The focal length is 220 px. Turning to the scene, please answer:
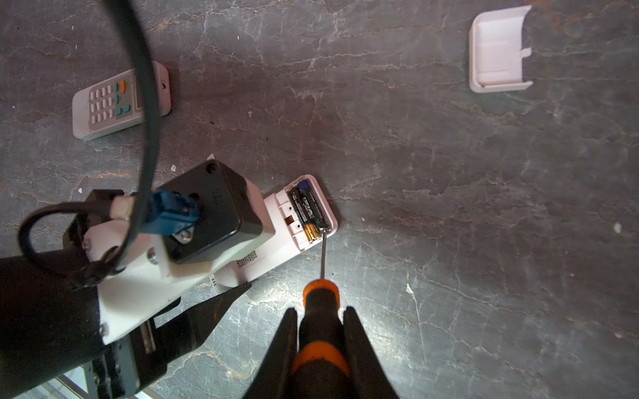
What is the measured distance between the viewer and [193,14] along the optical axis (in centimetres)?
25.4

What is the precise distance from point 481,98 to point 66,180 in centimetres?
46.8

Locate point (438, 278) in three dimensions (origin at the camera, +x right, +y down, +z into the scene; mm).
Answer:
(96, 61, 175)

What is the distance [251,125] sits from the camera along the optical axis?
0.226 meters

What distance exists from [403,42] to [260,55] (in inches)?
5.38

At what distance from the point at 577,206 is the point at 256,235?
21.6 centimetres

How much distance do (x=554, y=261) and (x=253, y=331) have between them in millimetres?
244

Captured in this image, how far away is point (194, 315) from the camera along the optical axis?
0.449 feet

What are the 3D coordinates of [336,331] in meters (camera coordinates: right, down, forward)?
(0.007, 0.043, 0.075)

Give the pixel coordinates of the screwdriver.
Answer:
(318,294)

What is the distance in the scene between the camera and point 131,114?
247 millimetres

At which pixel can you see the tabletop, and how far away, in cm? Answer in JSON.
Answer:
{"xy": [449, 207], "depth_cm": 17.6}

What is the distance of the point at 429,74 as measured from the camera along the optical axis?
186 mm

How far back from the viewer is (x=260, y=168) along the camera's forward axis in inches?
8.66

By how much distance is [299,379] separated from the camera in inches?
2.39

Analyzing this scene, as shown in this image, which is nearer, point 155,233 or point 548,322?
point 155,233

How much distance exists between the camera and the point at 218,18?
24.5 centimetres

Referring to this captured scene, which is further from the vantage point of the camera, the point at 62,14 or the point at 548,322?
the point at 62,14
